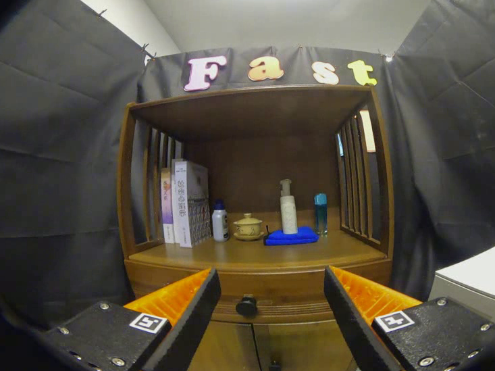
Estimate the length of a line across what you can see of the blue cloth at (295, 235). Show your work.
True span: about 12.6 cm
Edge pixels: (266, 239), (314, 233)
Span in pixels = sqrt((314 - 266)^2 + (239 - 233)^2) = 48 px
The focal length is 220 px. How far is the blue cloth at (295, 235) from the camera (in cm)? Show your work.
Depth = focal length * true span / span in pixels = 220 * 12.6 / 48 = 57.8 cm
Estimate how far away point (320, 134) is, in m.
0.720
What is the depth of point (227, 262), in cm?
40.2
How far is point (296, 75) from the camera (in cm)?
130.5
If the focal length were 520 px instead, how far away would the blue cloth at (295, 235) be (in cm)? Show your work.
Depth = focal length * true span / span in pixels = 520 * 12.6 / 48 = 136.5 cm
